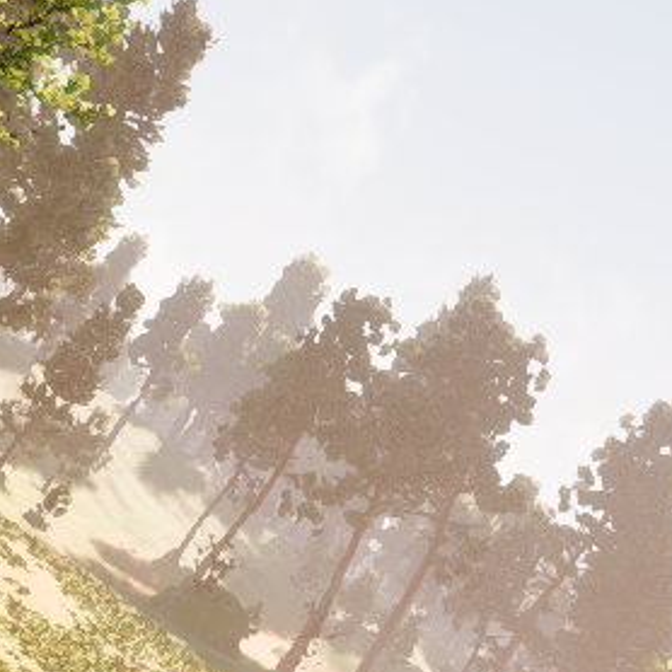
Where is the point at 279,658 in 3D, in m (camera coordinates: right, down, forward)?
(-5.21, 27.68, 65.03)

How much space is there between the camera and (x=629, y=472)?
270 ft

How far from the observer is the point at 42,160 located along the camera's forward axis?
150 feet

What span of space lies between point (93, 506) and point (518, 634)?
4431 centimetres

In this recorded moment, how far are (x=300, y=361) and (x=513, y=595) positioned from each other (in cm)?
3555

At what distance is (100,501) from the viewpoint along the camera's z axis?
75704 mm

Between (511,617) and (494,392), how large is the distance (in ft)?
81.7

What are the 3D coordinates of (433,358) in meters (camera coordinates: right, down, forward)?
(8.02, 2.21, 69.77)

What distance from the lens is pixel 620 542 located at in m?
80.0

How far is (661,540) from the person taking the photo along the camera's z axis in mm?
78003

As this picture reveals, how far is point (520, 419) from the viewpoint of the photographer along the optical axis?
2850 inches

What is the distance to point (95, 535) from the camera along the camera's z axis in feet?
208

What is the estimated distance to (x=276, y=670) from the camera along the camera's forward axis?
59.0 m

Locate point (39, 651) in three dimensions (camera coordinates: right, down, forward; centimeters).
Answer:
(-741, 787, 1811)

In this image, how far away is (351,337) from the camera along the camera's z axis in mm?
68169
